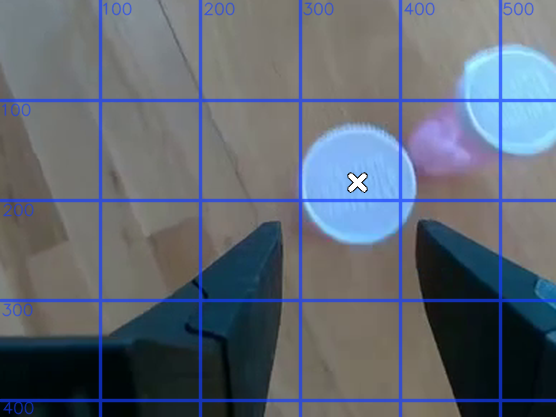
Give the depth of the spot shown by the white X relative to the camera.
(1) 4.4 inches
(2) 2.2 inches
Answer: (1)
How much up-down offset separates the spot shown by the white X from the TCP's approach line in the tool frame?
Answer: Up: 0.4 inches.
